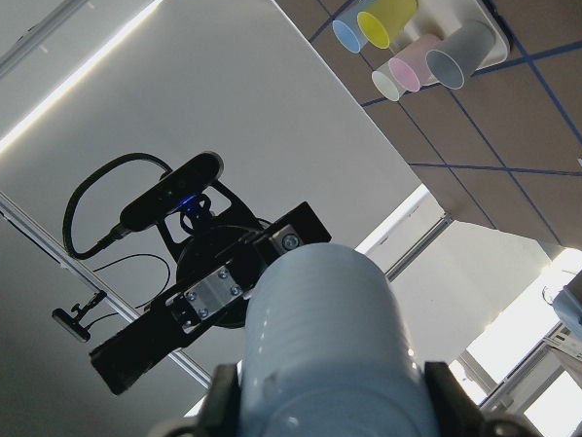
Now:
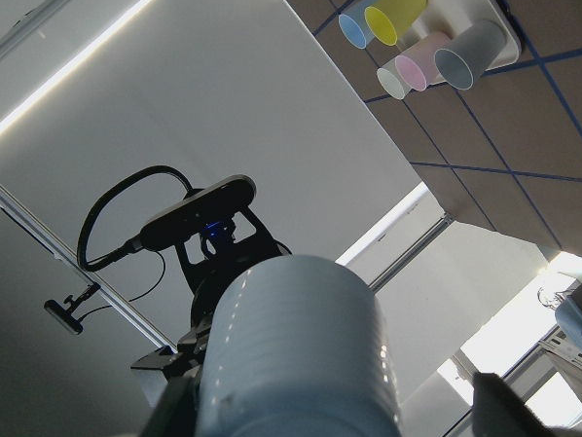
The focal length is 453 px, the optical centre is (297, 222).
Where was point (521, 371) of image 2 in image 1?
[527, 369]
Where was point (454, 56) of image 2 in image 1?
[446, 57]
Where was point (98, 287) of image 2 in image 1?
[105, 295]
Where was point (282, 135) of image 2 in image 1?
[282, 142]
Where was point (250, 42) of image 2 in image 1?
[248, 51]
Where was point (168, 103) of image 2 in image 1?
[169, 113]
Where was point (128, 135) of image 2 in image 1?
[131, 146]
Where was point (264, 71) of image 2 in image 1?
[262, 79]
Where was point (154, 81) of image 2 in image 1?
[154, 92]
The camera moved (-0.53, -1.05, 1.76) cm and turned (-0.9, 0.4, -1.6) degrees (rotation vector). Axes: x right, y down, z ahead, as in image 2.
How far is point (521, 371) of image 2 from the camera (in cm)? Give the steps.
In image 1: (527, 369)
Lens distortion: small
Without the rotation = (527, 369) rotated by (0.9, -0.4, 1.6) degrees = (518, 367)
Disparity in y = 367 − 371 = -4 px, too small to triangulate
Depth ≈ 165.1 cm
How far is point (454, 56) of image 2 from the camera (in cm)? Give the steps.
In image 1: (446, 57)
Lens distortion: small
Without the rotation = (446, 57) rotated by (0.9, -0.4, 1.6) degrees = (448, 53)
Disparity in x = 448 − 454 = -6 px, too small to triangulate
Depth ≈ 70.6 cm
